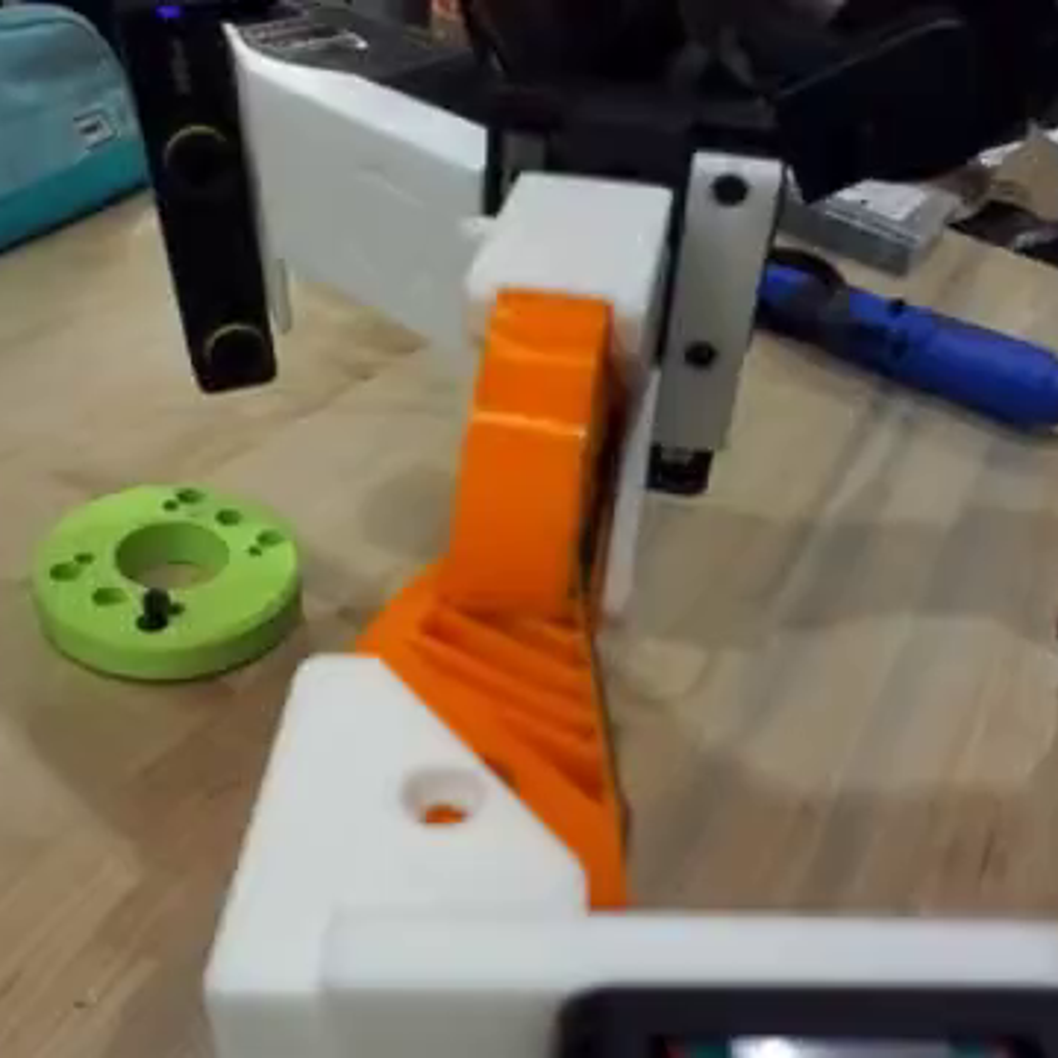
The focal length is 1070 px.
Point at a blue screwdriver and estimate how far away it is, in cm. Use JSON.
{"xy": [991, 371], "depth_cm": 60.7}
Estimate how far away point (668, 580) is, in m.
0.46
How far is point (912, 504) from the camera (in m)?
0.54
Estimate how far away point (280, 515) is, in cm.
43.8
